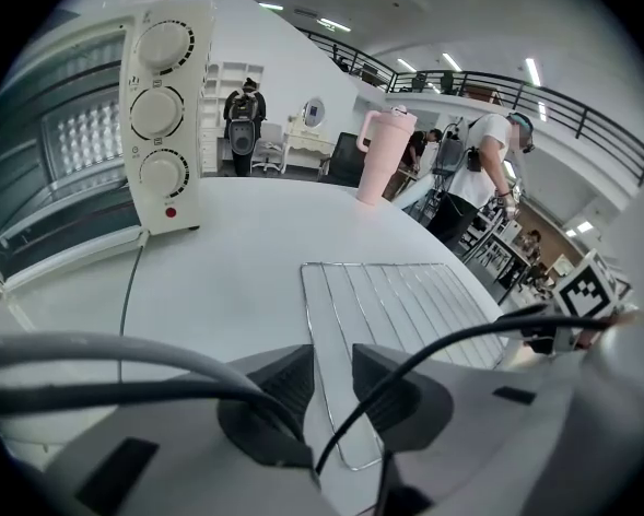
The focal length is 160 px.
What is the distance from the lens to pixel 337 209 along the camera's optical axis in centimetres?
36.8

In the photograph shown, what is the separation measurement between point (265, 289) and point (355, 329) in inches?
4.19

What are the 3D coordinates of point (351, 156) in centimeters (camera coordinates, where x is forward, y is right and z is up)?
(170.3, 33.0, 117.1)

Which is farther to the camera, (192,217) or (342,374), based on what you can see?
(192,217)

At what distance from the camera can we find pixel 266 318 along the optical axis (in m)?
0.149

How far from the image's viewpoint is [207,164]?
2.387m

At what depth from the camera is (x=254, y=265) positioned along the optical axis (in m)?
0.195

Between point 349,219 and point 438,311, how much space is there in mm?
245

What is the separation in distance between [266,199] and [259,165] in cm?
330.0

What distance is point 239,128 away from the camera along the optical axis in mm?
1733

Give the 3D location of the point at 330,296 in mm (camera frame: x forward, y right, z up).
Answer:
(185, 10, -45)

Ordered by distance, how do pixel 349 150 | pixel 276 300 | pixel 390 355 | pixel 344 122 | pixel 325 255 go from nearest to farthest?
pixel 390 355, pixel 276 300, pixel 325 255, pixel 349 150, pixel 344 122

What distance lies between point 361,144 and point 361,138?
17 millimetres

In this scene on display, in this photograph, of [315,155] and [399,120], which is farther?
[315,155]

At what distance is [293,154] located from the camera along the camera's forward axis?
3.100m

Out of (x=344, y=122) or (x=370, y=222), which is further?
(x=344, y=122)

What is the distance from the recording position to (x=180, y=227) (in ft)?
0.561

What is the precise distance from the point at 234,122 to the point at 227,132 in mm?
169

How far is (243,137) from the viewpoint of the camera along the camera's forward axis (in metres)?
1.826

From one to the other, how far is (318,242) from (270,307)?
13.3 centimetres

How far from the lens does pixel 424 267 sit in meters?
0.276

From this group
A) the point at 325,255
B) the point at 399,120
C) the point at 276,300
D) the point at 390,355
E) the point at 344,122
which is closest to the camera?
the point at 390,355

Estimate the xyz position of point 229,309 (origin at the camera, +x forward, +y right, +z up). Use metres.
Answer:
(0.145, -0.091, -0.050)
